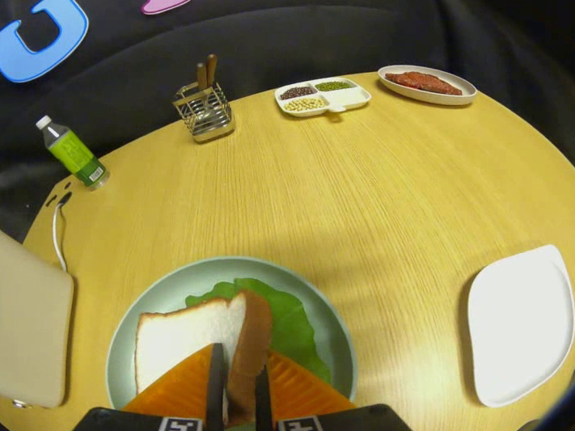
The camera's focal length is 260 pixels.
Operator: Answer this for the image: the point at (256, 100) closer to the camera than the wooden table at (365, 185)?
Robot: no
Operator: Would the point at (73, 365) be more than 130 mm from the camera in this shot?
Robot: yes
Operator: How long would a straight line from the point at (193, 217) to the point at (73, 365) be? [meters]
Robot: About 0.268 m.
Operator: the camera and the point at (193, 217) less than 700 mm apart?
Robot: yes
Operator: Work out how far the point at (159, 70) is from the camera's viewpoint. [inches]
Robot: Estimated at 18.1 in.
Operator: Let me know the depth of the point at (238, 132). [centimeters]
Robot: About 43.6 cm.
